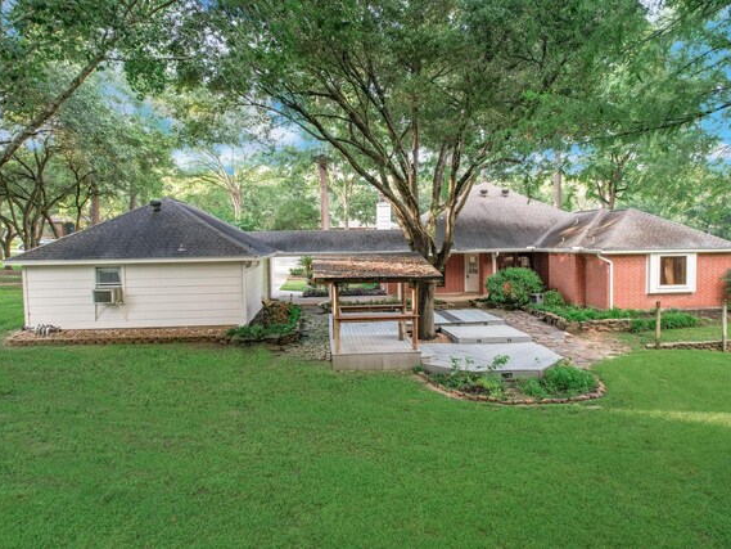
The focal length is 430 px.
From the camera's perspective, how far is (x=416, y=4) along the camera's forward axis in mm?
8907

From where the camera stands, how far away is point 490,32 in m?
8.80

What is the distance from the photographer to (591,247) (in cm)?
1429

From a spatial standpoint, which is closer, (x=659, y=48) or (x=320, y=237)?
(x=659, y=48)

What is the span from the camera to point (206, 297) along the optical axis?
12.2 metres

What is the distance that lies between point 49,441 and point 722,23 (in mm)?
9213

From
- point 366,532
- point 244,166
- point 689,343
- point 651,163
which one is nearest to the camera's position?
point 366,532

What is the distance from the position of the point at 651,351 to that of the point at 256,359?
958 centimetres

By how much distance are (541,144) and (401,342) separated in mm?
5404

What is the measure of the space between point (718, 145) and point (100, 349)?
12.5 meters

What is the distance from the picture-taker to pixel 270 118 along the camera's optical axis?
12.0 meters

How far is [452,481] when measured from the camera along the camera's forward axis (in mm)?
4617

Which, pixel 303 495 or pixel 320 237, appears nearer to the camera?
pixel 303 495

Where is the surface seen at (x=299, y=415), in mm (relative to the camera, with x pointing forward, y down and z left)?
(6575, 2168, 999)

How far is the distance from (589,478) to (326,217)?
88.5 feet

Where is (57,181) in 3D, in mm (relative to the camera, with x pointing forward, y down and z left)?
(24710, -5215, 17341)

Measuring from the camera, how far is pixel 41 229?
85.6 ft

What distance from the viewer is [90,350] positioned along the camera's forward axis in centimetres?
1046

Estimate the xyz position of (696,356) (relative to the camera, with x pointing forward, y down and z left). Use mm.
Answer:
(9700, 1935, -7806)

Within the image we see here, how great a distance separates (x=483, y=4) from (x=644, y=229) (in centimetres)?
1051

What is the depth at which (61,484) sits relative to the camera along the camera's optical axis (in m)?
4.57

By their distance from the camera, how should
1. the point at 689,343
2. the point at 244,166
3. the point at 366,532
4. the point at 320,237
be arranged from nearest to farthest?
the point at 366,532
the point at 689,343
the point at 320,237
the point at 244,166

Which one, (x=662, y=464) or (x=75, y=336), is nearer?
(x=662, y=464)
